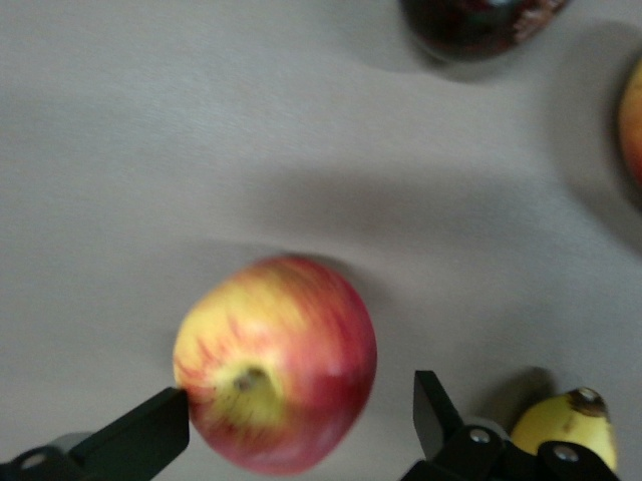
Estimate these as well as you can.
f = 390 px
The direct distance between the spot at (192, 117) and the apple near (276, 362) works out to 113 mm.
The spot at (570, 145) and the spot at (449, 200) are 55 mm apart.
In this photo, of the spot at (188, 210) and the apple near (276, 362), the more distant one is the spot at (188, 210).
Going straight from the spot at (586, 198) to the spot at (188, 210) covers 178 mm.
